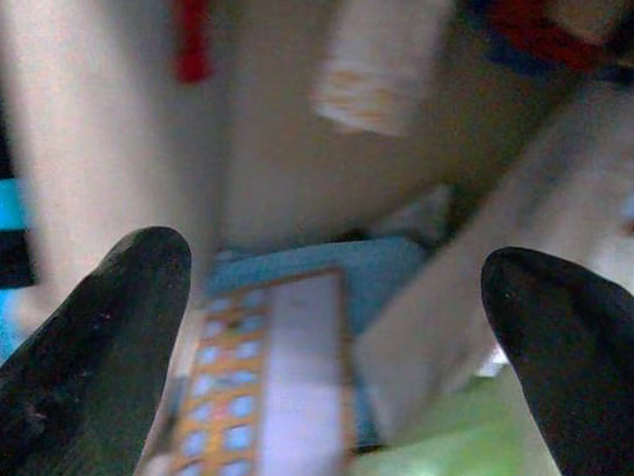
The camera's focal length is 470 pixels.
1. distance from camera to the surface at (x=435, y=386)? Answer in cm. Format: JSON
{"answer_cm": 40.9}
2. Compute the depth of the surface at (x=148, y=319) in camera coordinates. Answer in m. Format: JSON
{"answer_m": 0.077}
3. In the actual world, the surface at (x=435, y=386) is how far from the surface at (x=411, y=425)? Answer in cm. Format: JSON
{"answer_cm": 4.3}
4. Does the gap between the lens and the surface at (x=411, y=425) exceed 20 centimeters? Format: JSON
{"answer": true}
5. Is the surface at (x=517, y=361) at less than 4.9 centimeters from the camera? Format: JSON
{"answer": false}
